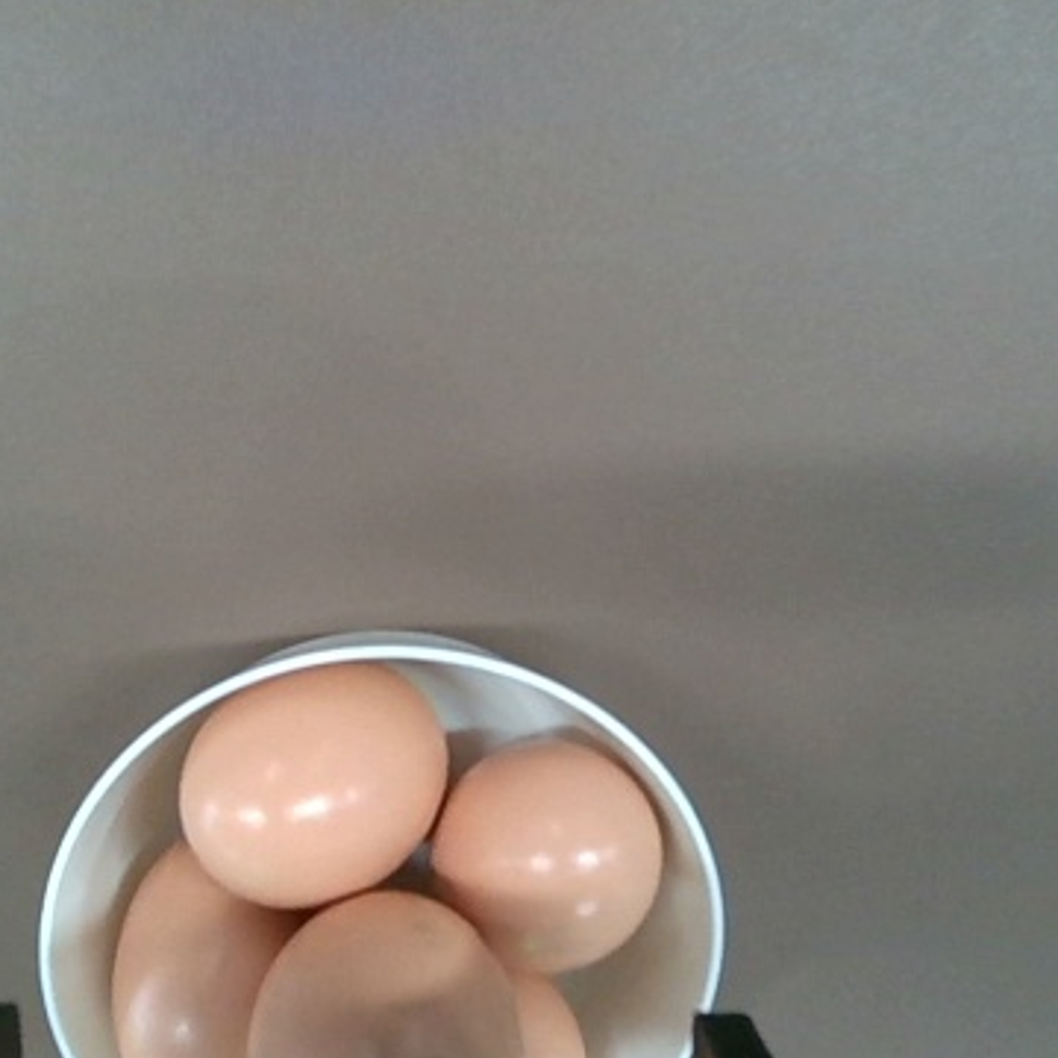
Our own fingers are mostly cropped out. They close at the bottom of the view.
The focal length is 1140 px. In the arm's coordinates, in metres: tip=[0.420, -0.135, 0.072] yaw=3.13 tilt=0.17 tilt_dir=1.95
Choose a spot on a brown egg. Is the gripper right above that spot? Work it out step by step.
Brown egg: at (312, 777)
Going straight down, the gripper lands at: (366, 1013)
Gap right in the picture ≈ -0.007 m
Gap up in the picture ≈ 0.028 m
Picture right, in the arm's axes = (cos(yaw), sin(yaw)) = (cos(3.13), sin(3.13)) = (-1.000, 0.012)
Picture up, in the arm's axes = (-sin(yaw), cos(yaw)) = (-0.012, -1.000)
Move = gap right * picture right + gap up * picture up = -0.007 * (-1.000, 0.012) + 0.028 * (-0.012, -1.000) = (0.007, -0.028) m
Goal = tip + move = (0.420, -0.135) + (0.007, -0.028) = (0.427, -0.163) m
Length of the move = sqrt(0.007^2 + (-0.028)^2) = 0.029 m
Lined up (within 0.02 m)? 0.029 >= 0.02, so no
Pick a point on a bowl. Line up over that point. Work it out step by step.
Bowl: at (633, 1000)
Going straight down, the gripper lands at: (366, 1013)
Gap right in the picture ≈ 0.049 m
Gap up in the picture ≈ -0.024 m
Picture right, in the arm's axes = (cos(yaw), sin(yaw)) = (cos(3.13), sin(3.13)) = (-1.000, 0.012)
Picture up, in the arm's axes = (-sin(yaw), cos(yaw)) = (-0.012, -1.000)
Move = gap right * picture right + gap up * picture up = 0.049 * (-1.000, 0.012) + (-0.024) * (-0.012, -1.000) = (-0.049, 0.025) m
Goal = tip + move = (0.420, -0.135) + (-0.049, 0.025) = (0.371, -0.110) m
Length of the move = sqrt((-0.049)^2 + 0.025^2) = 0.055 m
Lined up to begin with (within 0.02 m)? 0.055 >= 0.02, so no
